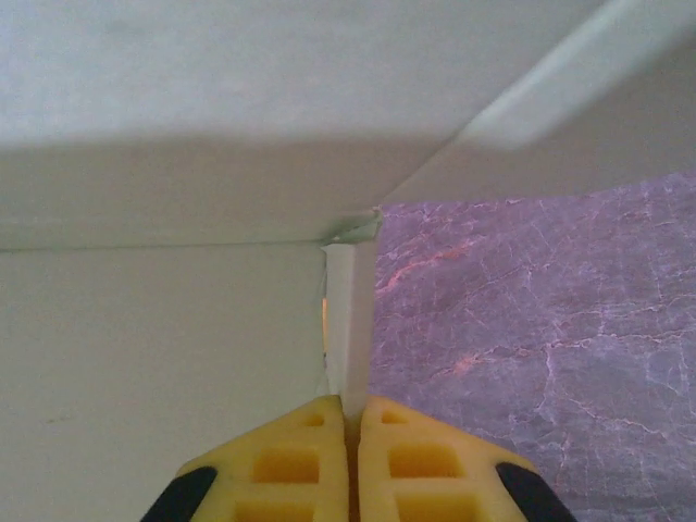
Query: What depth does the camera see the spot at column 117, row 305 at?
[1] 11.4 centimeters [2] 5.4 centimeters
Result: 1
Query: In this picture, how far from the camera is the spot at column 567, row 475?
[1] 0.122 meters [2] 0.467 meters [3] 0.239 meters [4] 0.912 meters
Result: 3
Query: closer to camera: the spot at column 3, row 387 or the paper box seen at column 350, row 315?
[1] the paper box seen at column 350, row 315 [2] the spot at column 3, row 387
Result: 1
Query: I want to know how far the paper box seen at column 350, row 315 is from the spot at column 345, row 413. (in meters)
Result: 0.020 meters
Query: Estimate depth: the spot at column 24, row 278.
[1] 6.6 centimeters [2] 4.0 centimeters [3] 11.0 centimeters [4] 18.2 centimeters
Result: 3
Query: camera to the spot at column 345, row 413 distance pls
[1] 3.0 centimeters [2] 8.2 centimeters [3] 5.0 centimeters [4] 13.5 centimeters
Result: 2
